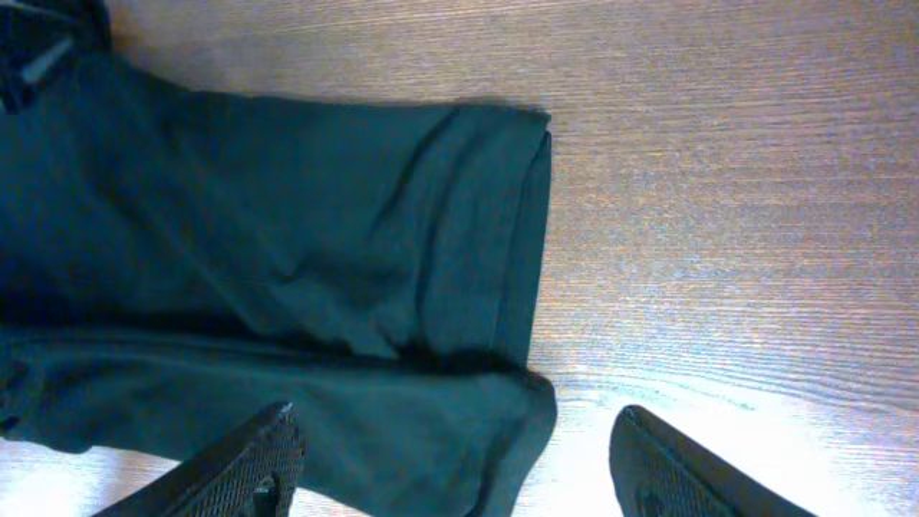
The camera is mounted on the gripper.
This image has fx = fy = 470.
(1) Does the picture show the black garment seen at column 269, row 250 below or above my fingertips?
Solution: The black garment seen at column 269, row 250 appears above the fingertips in the picture.
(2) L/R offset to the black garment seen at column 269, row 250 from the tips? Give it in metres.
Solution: Roughly 0.141 m to the left.
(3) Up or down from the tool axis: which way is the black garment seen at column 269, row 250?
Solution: Move the gripper down.
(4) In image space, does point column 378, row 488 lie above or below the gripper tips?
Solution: In the image, point column 378, row 488 is below the gripper tips.
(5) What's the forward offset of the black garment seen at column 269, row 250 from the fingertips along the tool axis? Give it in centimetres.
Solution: 24.7 cm in the pointing direction.
